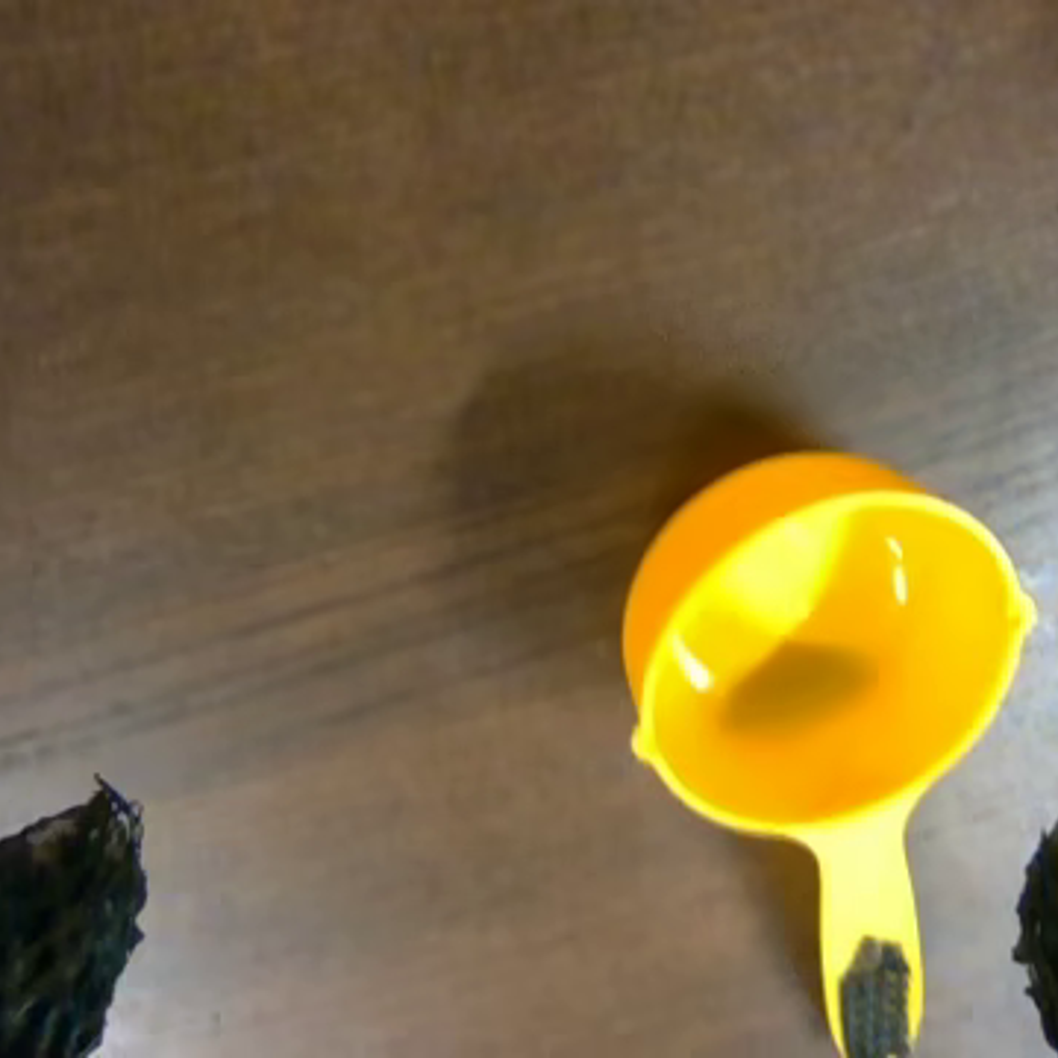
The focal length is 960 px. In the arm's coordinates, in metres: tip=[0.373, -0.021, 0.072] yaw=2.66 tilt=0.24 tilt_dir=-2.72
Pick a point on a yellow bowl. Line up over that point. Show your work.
Yellow bowl: at (827, 615)
Where the gripper would land: (525, 594)
Error right in the image: about 0.057 m
Error up in the image: about -0.005 m
Image right, in the arm's axes = (cos(yaw), sin(yaw)) = (cos(2.66), sin(2.66)) = (-0.886, 0.463)
Image up, in the arm's axes = (-sin(yaw), cos(yaw)) = (-0.463, -0.886)
Move = error right * image right + error up * image up = 0.057 * (-0.886, 0.463) + (-0.005) * (-0.463, -0.886) = (-0.048, 0.031) m
Target = tip + move = (0.373, -0.021) + (-0.048, 0.031) = (0.325, 0.010) m
Distance to move = sqrt((-0.048)^2 + 0.031^2) = 0.057 m
Lined up already (within 0.02 m)? 0.057 >= 0.02, so no
